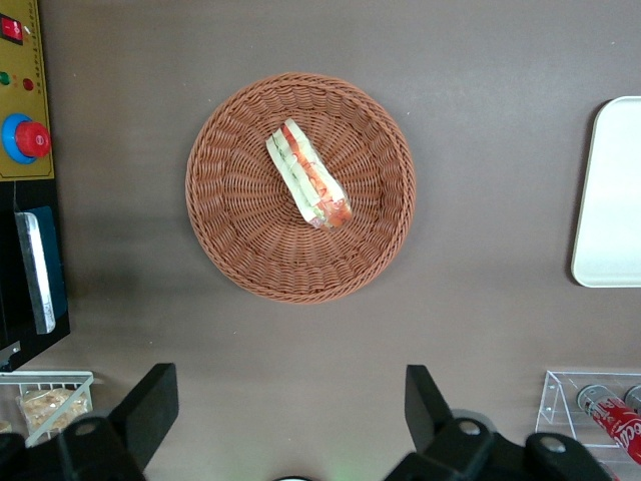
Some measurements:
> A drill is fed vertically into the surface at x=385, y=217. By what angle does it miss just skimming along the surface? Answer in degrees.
31
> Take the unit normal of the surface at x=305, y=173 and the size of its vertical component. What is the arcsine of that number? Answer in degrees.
45
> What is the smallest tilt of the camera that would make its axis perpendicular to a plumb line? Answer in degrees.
76
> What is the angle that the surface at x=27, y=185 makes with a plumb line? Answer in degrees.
4
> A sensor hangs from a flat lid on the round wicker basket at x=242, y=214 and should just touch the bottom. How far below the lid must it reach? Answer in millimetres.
46
